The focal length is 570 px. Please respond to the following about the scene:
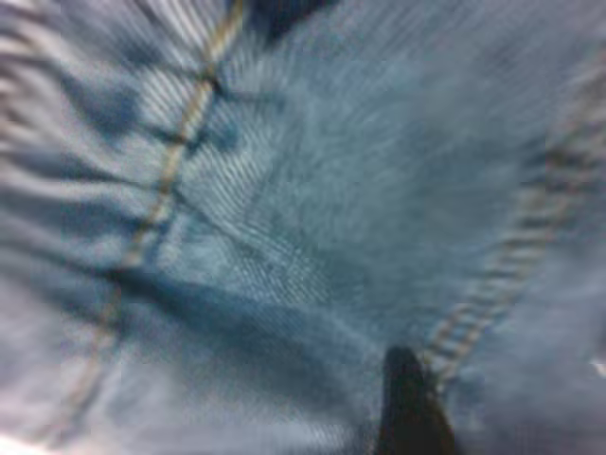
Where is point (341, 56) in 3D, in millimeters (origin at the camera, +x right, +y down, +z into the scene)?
(10, -40, 133)

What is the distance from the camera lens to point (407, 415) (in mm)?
95

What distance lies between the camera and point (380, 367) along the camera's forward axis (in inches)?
6.74

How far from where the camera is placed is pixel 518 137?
0.143 m

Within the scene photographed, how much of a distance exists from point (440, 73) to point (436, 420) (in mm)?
80

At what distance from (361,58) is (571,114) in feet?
0.175

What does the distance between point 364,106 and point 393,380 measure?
65 mm

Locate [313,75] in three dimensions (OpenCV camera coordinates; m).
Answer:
(0.004, -0.037, 0.135)

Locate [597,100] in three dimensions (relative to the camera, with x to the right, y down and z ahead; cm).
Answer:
(7.2, -3.2, 14.0)

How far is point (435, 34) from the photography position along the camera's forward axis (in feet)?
0.430

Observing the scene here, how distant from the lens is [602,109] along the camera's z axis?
0.141 metres

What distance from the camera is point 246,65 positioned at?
13.4cm

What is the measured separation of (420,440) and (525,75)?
90 millimetres

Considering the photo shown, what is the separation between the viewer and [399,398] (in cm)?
10.0

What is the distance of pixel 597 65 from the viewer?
0.447 ft

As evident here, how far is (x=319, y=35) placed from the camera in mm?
131
